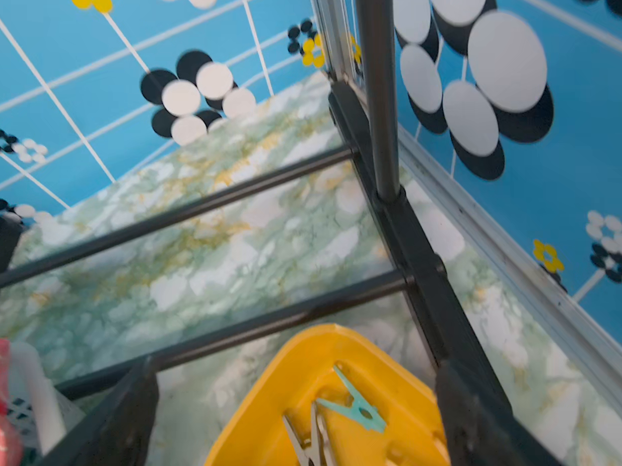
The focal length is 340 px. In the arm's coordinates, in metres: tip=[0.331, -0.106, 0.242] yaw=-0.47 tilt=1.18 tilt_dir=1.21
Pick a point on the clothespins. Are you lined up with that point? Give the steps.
Clothespins: at (313, 451)
Going straight down, the gripper lands at: (369, 453)
Offset right in the picture ≈ -0.041 m
Offset up in the picture ≈ 0.002 m
Picture right, in the arm's axes = (cos(yaw), sin(yaw)) = (cos(-0.47), sin(-0.47)) = (0.892, -0.453)
Picture up, in the arm's axes = (-sin(yaw), cos(yaw)) = (0.453, 0.892)
Move = offset right * picture right + offset up * picture up = -0.041 * (0.892, -0.453) + 0.002 * (0.453, 0.892) = (-0.036, 0.020) m
New position = tip + move = (0.331, -0.106) + (-0.036, 0.020) = (0.295, -0.086) m
Distance to move = sqrt((-0.036)^2 + 0.020^2) = 0.041 m
Lined up (within 0.02 m)? 0.041 >= 0.02, so no
